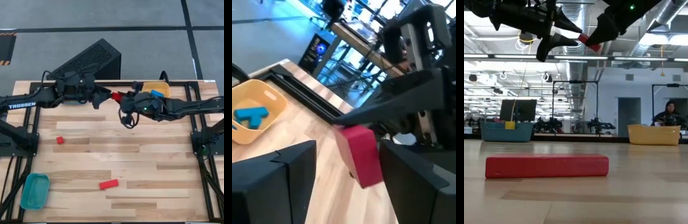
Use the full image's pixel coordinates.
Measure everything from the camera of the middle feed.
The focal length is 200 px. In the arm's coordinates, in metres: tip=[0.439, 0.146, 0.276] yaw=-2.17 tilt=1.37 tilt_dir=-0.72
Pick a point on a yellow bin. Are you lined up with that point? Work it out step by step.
Yellow bin: at (237, 132)
Spot straight below the gripper: (347, 150)
Gap right in the picture ~ -0.072 m
Gap up in the picture ~ 0.214 m
Picture right, in the arm's axes = (cos(yaw), sin(yaw)) = (cos(-2.17), sin(-2.17)) = (-0.564, -0.826)
Picture up, in the arm's axes = (-sin(yaw), cos(yaw)) = (0.826, -0.564)
Move = gap right * picture right + gap up * picture up = -0.072 * (-0.564, -0.826) + 0.214 * (0.826, -0.564) = (0.217, -0.061) m
Goal = tip + move = (0.439, 0.146) + (0.217, -0.061) = (0.656, 0.085) m
Length of the move = sqrt(0.217**2 + (-0.061)**2) = 0.225 m
Lined up (within 0.02 m)? 0.225 >= 0.02, so no
